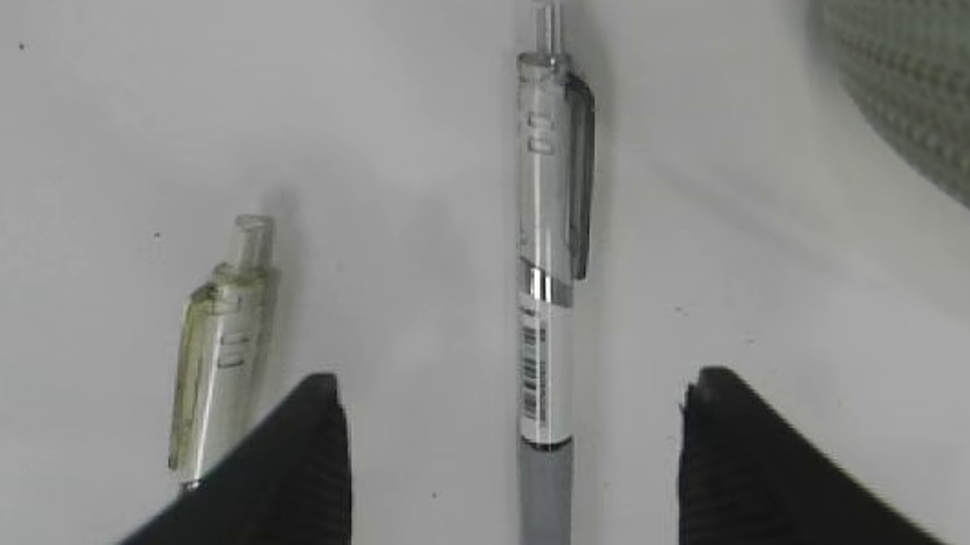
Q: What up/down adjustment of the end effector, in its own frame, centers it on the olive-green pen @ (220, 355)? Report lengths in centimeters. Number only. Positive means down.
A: 3.0
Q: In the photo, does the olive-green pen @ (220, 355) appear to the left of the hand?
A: Yep.
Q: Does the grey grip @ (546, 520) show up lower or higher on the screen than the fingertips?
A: Lower.
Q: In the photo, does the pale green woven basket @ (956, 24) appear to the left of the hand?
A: Nope.
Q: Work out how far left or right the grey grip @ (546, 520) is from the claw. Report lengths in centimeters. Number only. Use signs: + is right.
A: 0.8
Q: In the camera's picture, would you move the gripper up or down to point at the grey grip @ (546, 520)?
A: down
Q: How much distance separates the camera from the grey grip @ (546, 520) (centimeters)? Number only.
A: 20.0
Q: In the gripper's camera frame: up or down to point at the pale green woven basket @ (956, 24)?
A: up
